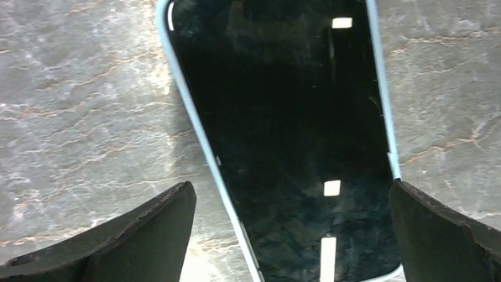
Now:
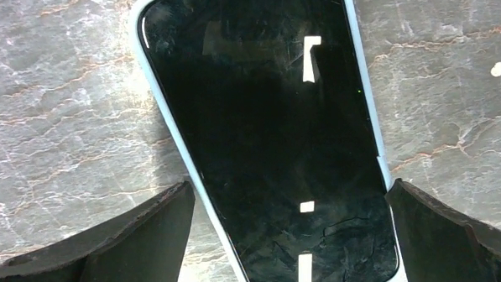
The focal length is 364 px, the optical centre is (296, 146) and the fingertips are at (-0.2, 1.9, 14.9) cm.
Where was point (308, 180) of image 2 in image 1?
[319, 171]
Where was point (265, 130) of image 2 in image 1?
[282, 123]
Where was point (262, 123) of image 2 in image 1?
[279, 117]
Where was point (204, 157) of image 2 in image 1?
[221, 143]
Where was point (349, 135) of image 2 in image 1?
[362, 128]
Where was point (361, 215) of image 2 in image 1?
[368, 208]
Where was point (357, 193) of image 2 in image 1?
[365, 186]
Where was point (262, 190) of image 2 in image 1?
[274, 178]
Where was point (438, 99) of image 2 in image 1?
[453, 93]
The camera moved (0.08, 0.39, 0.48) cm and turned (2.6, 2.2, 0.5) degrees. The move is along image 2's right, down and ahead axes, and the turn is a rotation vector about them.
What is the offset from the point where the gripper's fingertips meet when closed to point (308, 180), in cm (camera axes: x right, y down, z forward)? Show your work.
In image 1: (319, 171)
Lens distortion: small
With the camera's turn undone = (319, 171) rotated by (-2.6, -2.2, -0.5) degrees = (305, 187)
Parallax in y = 187 - 180 = 7 px, too small to triangulate
Depth by eye ~ 15.3 cm
Right of the camera = (x - centre x) * depth / focal length = (308 - 296) * 15.3 / 364 = 0.5 cm
Down from the camera = (y - centre y) * depth / focal length = (180 - 146) * 15.3 / 364 = 1.4 cm
Offset = (right, down, depth) - fingertips = (0.5, 1.4, 15.3) - (-0.2, 1.9, 14.9) = (0.7, -0.5, 0.4) cm
Would closing now pinch that exact spot? maybe
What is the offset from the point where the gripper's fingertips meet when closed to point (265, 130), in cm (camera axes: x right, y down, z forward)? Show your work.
In image 1: (282, 123)
Lens distortion: small
With the camera's turn undone = (282, 123) rotated by (-2.6, -2.2, -0.5) degrees = (268, 140)
Parallax in y = 140 - 130 = 10 px
Pixels from centre = 140 - 146 = -6 px
Depth = (focal length * move down - pixels from centre * move ahead) / parallax = (364 * 0.39 - (-6) * 0.48) / 10 = (141.96 - (-2.88)) / 10 = 144.84 / 10 = 14.5 cm
Right of the camera = (x - centre x) * depth / focal length = (265 - 296) * 14.5 / 364 = -1.2 cm
Down from the camera = (y - centre y) * depth / focal length = (130 - 146) * 14.5 / 364 = -0.6 cm
Offset = (right, down, depth) - fingertips = (-1.2, -0.6, 14.5) - (-0.2, 1.9, 14.9) = (-1.0, -2.5, -0.4) cm
Would closing now pinch that exact spot? no
